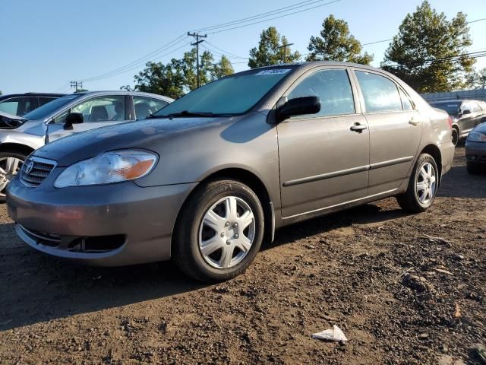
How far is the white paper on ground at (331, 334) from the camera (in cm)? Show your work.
Endpoints: (311, 335), (347, 339)
Physical size ≈ 19.3 cm
Size in pixels = √((347 − 311)² + (339 − 335)²) = 36 px
Focal length ≈ 410 px
Depth = focal length × physical size ÷ size in pixels = 410 × 19.3 ÷ 36 = 219.8 cm
